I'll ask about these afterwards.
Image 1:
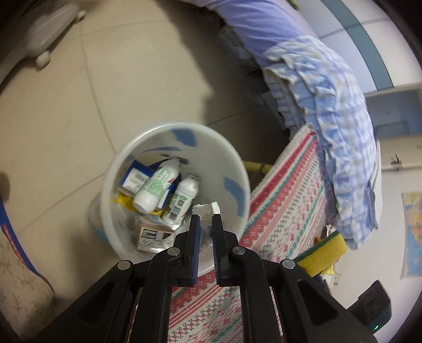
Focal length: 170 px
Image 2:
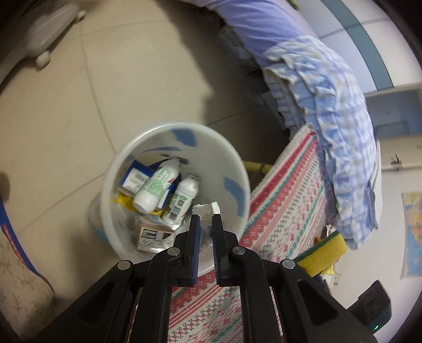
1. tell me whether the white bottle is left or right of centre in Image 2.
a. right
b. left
b.
